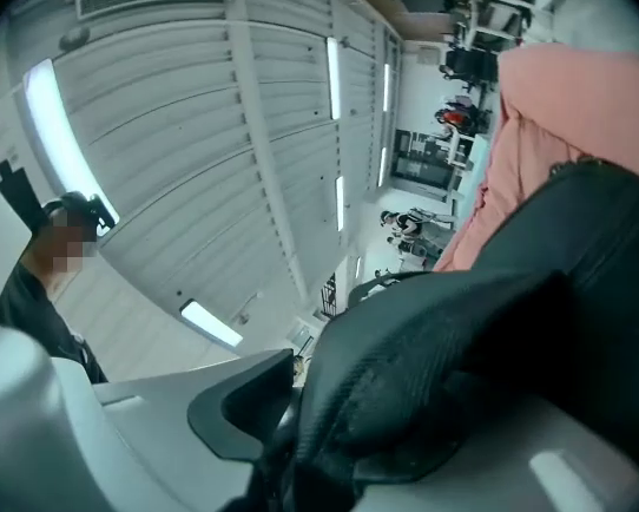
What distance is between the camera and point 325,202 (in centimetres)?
380.7

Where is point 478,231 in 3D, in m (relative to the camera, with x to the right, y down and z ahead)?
(0.356, -0.058, 0.319)

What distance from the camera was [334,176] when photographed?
3.699 meters

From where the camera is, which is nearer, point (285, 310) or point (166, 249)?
point (166, 249)

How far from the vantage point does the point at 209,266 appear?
201.0 centimetres

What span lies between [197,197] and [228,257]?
2.915 feet

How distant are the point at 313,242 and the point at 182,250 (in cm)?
264.3

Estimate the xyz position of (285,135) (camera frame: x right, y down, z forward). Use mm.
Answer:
(-481, -1719, 2246)

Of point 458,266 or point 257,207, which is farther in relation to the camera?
point 257,207

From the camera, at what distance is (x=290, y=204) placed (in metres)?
2.899

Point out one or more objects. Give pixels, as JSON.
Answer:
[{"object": "pink cushion", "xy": [587, 96]}]

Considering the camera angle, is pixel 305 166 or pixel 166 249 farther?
pixel 305 166

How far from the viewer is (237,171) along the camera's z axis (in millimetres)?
1899

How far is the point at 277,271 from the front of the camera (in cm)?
326.0

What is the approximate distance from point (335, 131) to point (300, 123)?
1.085 meters

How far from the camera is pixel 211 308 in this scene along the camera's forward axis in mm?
2213

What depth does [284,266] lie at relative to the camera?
11.134ft

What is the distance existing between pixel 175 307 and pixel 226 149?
189.6 centimetres
